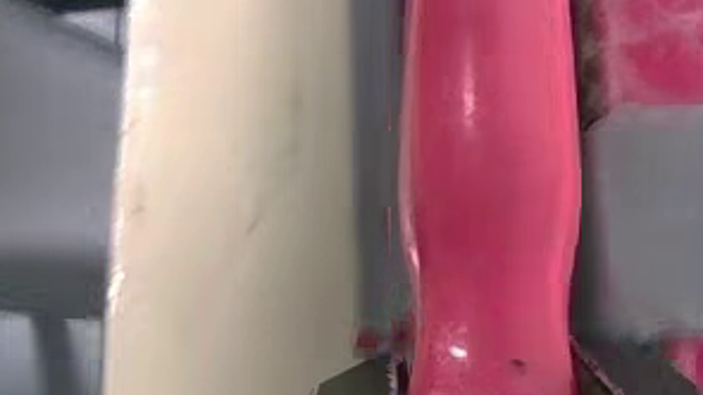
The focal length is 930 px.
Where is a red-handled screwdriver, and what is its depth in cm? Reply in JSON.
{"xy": [489, 89], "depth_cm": 10.6}
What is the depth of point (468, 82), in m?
0.107
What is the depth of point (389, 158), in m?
0.124
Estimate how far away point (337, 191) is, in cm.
13.9
